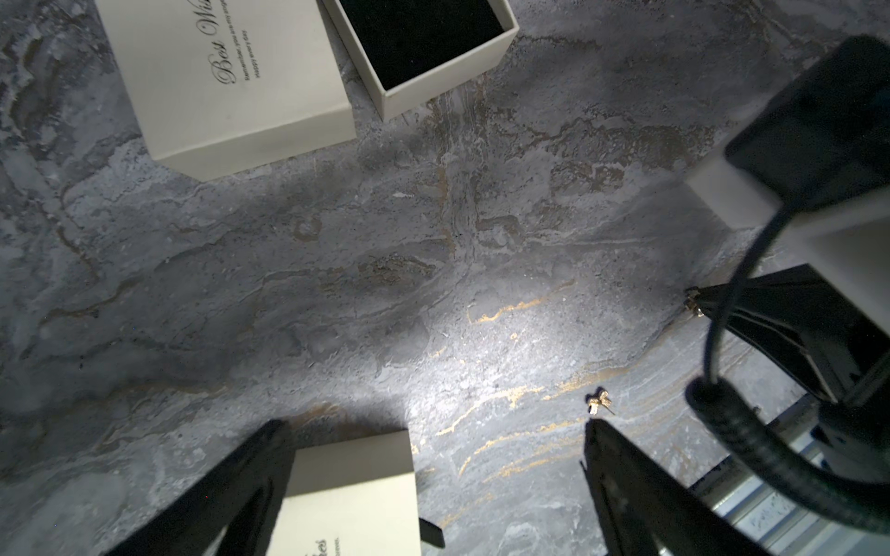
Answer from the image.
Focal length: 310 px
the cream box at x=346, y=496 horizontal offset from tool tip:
left 40 millimeters
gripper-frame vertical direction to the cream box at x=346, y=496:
down
